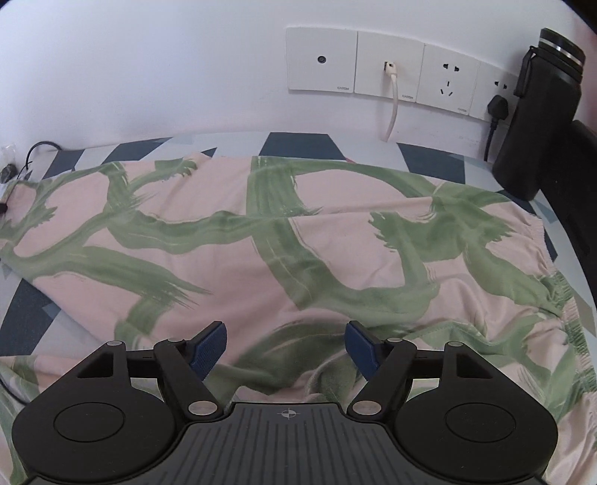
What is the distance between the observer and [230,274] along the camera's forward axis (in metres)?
0.219

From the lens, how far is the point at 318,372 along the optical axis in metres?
0.167

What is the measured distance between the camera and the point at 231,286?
21.3cm

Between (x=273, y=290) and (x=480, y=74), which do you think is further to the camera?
(x=480, y=74)

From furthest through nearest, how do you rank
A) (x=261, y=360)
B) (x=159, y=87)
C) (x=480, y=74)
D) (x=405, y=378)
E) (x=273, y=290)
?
(x=159, y=87) → (x=480, y=74) → (x=273, y=290) → (x=261, y=360) → (x=405, y=378)

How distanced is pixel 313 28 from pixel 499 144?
0.314 metres

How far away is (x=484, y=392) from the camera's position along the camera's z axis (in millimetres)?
52

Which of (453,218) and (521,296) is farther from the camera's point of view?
(453,218)

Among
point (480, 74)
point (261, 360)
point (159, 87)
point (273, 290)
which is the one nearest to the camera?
point (261, 360)

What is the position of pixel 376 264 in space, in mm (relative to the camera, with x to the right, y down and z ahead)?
(74, 4, 216)

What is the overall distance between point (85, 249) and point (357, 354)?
0.265 metres

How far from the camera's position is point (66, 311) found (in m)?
0.182

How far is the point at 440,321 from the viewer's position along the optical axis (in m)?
0.180

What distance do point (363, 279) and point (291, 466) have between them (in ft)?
0.585

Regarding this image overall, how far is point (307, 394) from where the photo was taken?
0.529ft

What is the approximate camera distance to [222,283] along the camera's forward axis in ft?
0.704

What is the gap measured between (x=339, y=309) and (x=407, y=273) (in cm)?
6.4

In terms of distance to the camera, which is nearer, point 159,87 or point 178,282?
point 178,282

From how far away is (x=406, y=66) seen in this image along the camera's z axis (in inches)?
10.40

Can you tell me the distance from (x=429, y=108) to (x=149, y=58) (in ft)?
1.303

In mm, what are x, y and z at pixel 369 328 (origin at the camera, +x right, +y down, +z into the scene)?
(59, 48, 185)

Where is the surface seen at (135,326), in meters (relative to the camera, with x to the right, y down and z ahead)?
(-0.115, 0.052, 0.191)

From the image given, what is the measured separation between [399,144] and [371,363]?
346 mm
